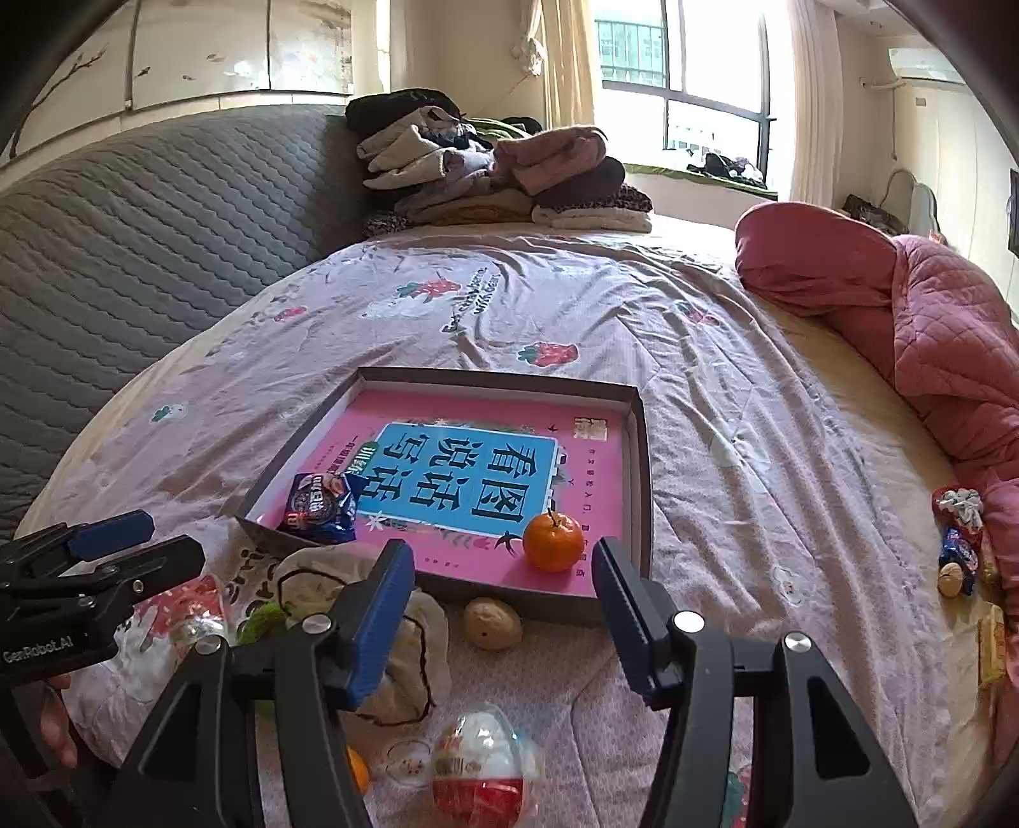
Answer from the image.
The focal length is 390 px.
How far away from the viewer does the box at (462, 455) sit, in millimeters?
Approx. 336 mm.

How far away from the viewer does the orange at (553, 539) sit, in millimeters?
Approx. 232 mm.

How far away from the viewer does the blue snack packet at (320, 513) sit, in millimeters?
Approx. 257 mm.

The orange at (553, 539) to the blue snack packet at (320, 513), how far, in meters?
Approx. 0.165 m.

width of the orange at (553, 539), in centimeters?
Approx. 3.8 cm.

